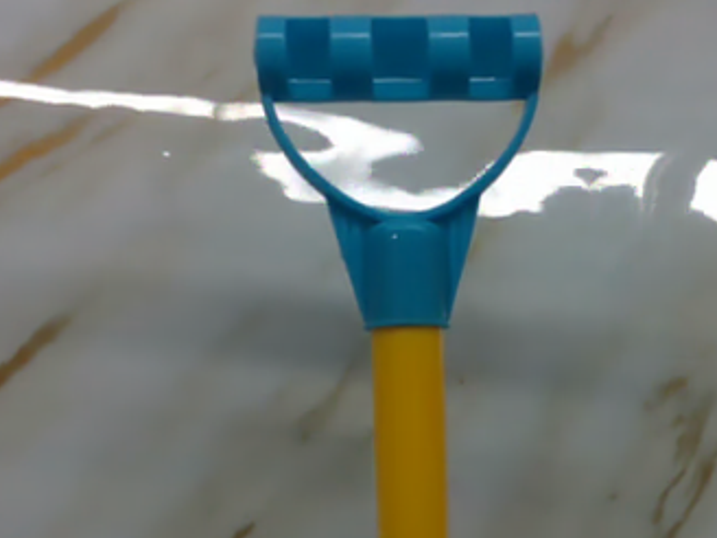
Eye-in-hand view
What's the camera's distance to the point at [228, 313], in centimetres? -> 32.9 cm
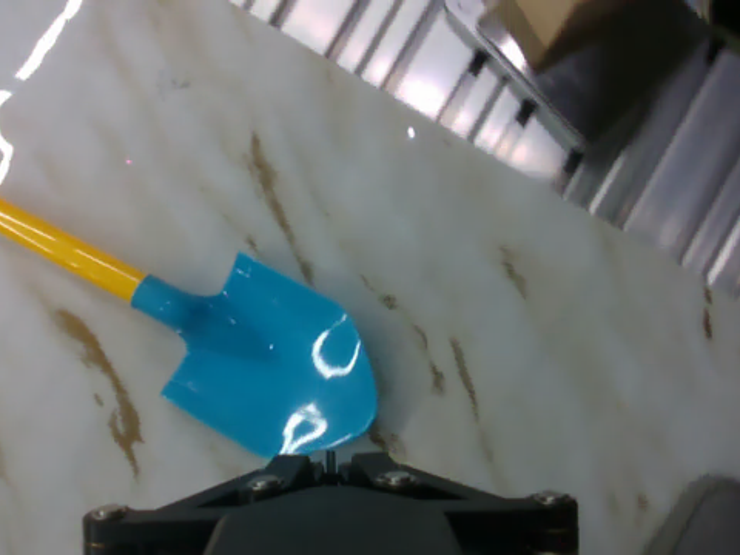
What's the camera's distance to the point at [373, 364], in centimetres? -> 41.4 cm
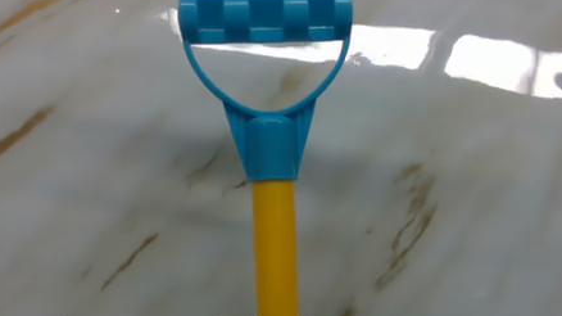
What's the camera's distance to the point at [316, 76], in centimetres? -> 33.6 cm
